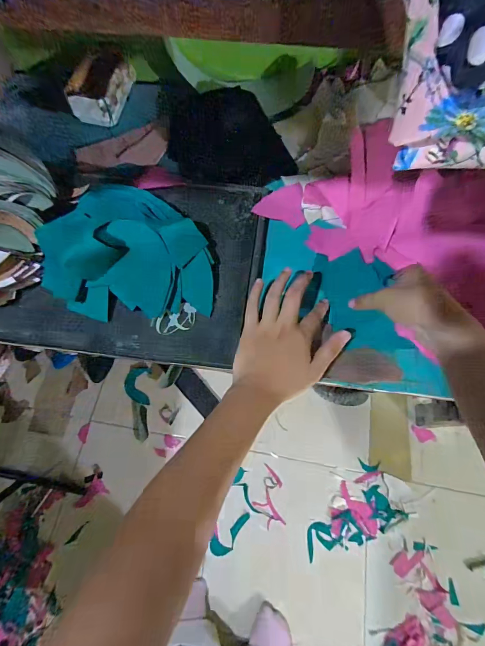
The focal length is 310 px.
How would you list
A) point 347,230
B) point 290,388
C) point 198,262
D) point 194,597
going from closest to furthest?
point 290,388 → point 198,262 → point 347,230 → point 194,597

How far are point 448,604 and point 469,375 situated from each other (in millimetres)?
905

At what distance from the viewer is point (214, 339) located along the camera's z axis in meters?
0.334

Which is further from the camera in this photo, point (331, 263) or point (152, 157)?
point (152, 157)

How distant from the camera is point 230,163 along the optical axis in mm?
438

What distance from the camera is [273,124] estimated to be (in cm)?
45.4

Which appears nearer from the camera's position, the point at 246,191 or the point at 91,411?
the point at 246,191

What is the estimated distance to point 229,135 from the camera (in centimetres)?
45.2

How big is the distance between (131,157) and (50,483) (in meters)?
0.896

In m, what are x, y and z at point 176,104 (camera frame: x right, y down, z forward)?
(-0.100, -0.332, 0.466)

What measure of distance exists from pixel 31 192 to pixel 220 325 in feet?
0.912

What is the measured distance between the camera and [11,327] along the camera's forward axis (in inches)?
13.08

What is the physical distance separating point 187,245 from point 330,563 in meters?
0.872

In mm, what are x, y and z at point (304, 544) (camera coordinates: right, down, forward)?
(161, 573, 796)

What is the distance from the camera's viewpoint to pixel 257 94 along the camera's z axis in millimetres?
460

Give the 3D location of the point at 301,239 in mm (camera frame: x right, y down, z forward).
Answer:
(75, -106, 391)

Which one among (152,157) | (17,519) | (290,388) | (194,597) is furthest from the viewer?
(17,519)

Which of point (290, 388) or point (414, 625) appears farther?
point (414, 625)

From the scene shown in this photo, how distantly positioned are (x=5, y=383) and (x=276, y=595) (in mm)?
976

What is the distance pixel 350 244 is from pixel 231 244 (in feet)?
0.497

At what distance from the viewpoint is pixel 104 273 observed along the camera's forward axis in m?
0.343

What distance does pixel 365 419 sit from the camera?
0.889m

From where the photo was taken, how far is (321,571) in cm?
77.7
